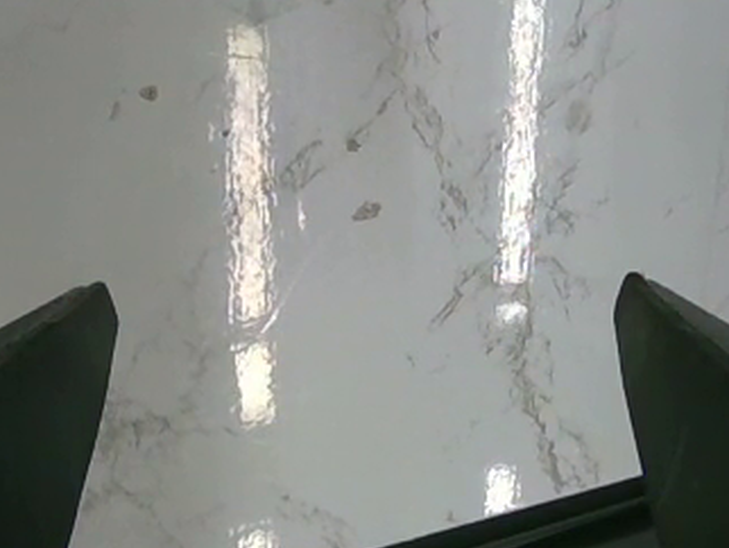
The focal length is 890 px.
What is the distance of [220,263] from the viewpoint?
293 millimetres

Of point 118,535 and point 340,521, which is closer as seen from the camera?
point 118,535

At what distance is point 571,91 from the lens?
0.331m

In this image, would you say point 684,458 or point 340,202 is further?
point 340,202

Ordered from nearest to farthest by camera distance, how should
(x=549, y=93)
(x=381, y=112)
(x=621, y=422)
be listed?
(x=381, y=112)
(x=549, y=93)
(x=621, y=422)

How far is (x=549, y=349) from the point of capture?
367mm

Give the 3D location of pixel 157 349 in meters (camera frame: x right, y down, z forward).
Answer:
(-0.067, 0.024, 0.293)

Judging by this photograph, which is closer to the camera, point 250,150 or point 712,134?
point 250,150

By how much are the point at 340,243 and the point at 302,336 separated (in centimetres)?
3.5

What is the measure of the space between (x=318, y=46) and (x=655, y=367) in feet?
0.608

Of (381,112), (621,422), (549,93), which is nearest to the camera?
(381,112)

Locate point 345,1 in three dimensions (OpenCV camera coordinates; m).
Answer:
(-0.006, -0.089, 0.282)

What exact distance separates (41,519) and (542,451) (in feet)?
0.955

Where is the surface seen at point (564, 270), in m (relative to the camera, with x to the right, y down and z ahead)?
(0.080, -0.002, 0.357)

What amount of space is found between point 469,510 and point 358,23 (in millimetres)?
206

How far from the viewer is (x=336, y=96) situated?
0.956 feet

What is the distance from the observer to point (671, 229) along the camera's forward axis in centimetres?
37.6

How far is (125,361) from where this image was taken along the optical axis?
290 mm

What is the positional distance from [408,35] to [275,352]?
0.118m

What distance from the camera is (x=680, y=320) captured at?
0.121 meters

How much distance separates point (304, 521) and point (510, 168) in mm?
153

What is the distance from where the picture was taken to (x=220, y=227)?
28.9 centimetres

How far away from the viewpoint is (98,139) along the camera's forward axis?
0.863 feet
